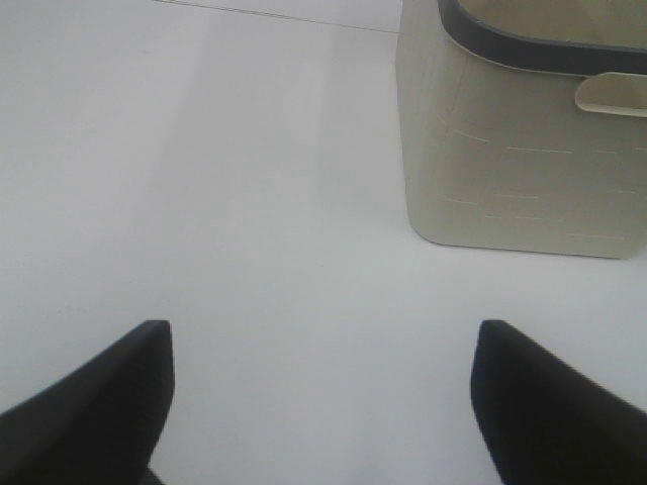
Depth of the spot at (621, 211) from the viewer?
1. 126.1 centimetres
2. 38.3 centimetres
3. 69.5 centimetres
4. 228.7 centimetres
2
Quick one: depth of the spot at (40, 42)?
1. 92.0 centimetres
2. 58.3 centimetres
2
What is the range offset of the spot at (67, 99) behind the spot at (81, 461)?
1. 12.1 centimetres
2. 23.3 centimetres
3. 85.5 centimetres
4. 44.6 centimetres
4
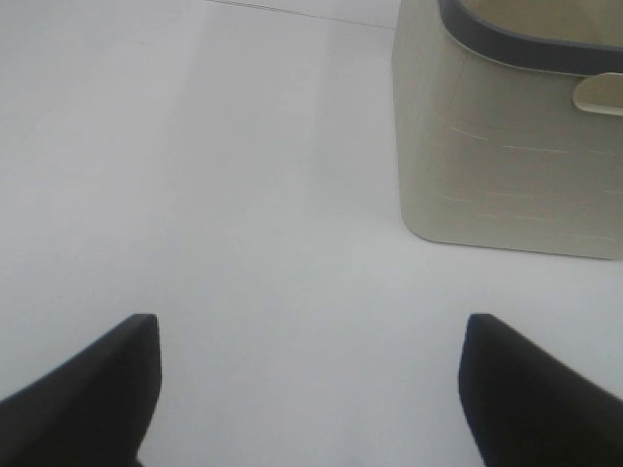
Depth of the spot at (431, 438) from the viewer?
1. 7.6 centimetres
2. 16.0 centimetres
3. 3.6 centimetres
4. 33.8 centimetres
4
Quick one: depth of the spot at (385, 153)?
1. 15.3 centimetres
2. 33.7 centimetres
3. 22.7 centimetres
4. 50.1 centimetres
4
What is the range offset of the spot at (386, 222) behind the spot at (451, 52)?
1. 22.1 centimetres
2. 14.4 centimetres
2
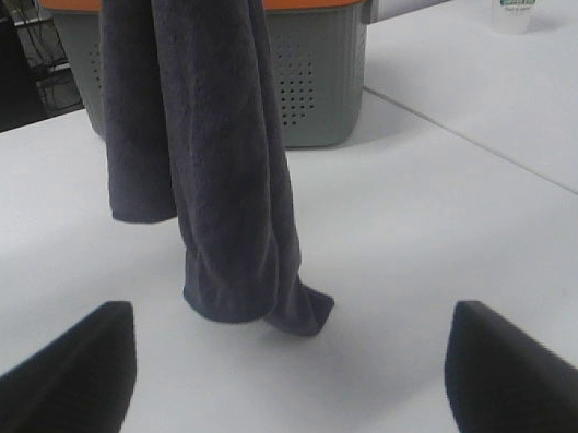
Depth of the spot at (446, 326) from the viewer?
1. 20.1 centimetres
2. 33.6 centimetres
2
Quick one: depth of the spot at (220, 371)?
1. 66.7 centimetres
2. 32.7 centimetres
2
